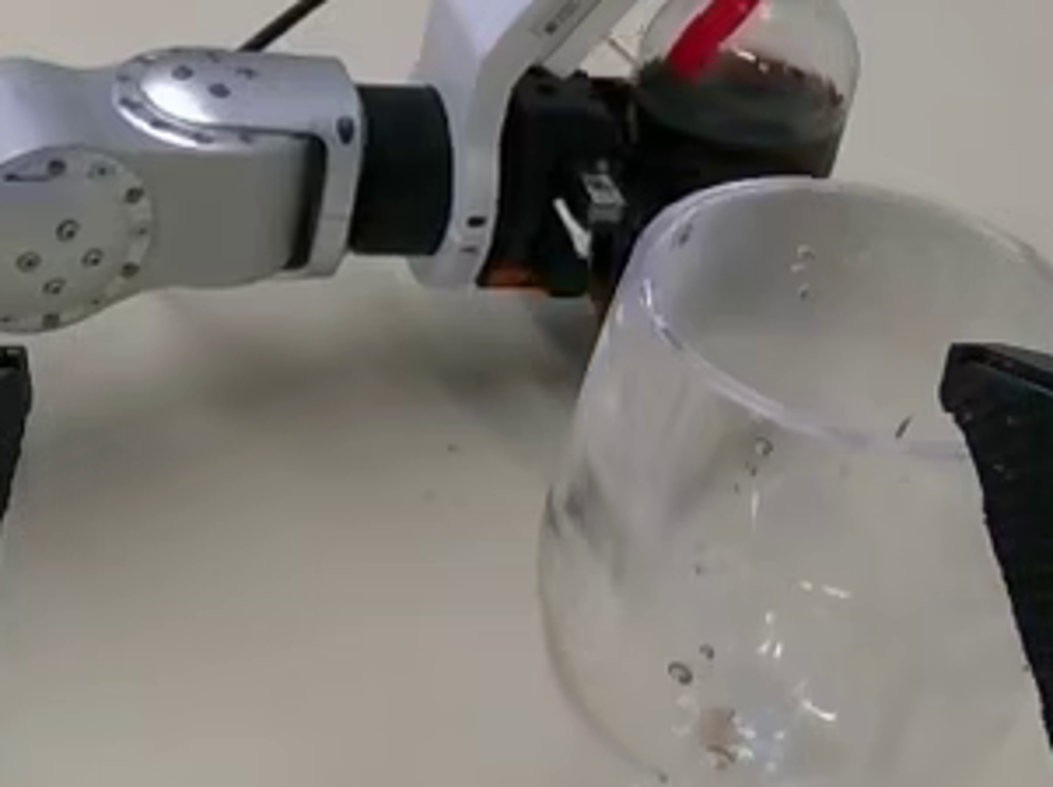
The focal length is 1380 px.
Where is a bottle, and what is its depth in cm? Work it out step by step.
Position in the image: (750, 68)
Opposite edges: (641, 47), (858, 47)
Apparent size = 858 - 641 = 217 px
Real size ≈ 5.8 cm
Distance = focal length * real size / apparent size = 1380 * 5.8 / 217 = 36.9 cm
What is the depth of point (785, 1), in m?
0.362
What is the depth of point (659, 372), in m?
0.170
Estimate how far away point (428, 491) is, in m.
0.367
